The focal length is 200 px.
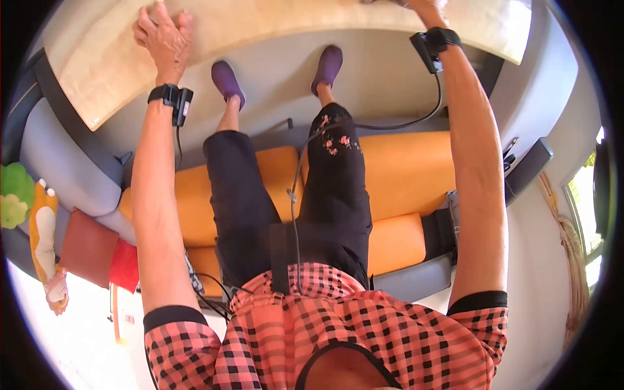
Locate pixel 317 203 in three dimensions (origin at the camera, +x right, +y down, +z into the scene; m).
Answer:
(0.029, 0.043, 0.472)

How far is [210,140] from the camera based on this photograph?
0.546m

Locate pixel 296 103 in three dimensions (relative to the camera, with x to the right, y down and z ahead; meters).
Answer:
(-0.046, -0.427, 0.974)

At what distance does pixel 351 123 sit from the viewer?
60.8 cm

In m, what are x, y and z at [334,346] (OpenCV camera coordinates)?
(0.026, 0.144, 0.133)

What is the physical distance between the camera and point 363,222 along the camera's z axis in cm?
47.2

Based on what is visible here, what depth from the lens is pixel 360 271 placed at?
1.352ft

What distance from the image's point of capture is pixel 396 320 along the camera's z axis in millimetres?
153

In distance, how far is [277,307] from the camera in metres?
0.192

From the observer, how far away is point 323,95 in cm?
72.7

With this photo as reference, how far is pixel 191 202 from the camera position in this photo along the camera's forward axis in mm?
1050

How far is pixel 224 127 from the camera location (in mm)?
617
